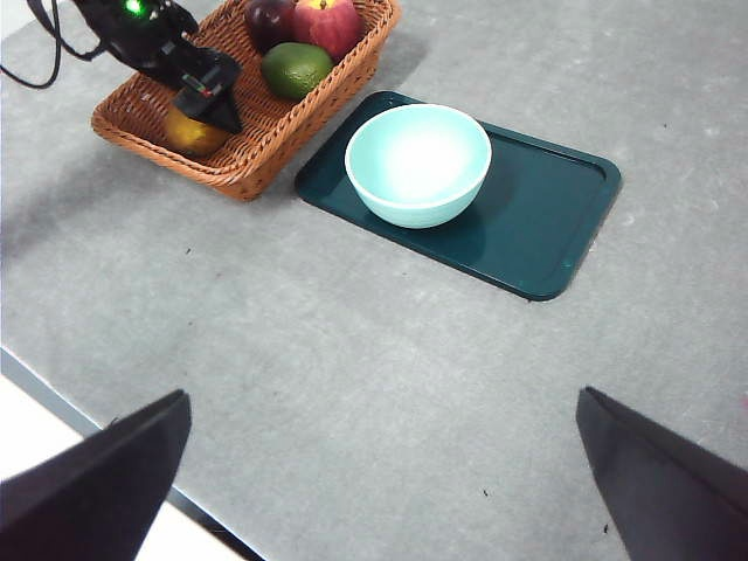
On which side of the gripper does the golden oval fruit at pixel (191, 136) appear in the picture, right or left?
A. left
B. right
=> A. left
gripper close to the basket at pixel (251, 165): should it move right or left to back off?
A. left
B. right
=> B. right
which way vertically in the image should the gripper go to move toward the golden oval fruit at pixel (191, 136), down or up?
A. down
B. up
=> B. up
